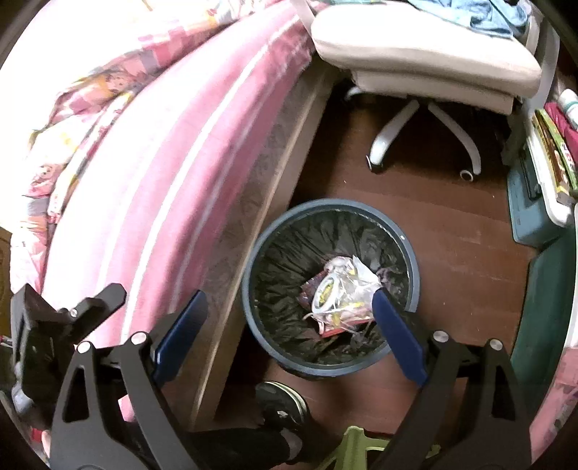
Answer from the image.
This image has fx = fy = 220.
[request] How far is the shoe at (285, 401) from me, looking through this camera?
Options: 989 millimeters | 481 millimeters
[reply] 481 millimeters
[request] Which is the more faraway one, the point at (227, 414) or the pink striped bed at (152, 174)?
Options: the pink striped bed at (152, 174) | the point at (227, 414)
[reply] the point at (227, 414)
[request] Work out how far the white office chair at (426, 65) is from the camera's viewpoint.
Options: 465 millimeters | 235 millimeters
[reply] 235 millimeters
